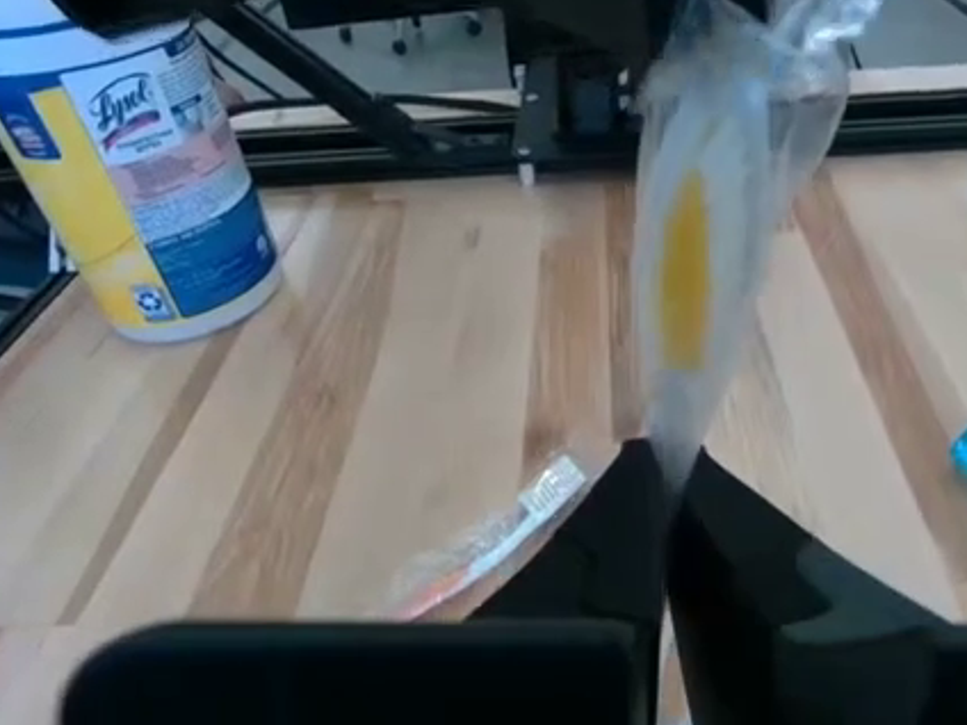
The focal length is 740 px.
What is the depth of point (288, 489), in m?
0.347
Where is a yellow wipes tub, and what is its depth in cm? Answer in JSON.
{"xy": [124, 149], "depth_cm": 36.6}
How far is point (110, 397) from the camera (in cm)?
40.5
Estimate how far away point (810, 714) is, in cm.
5.2
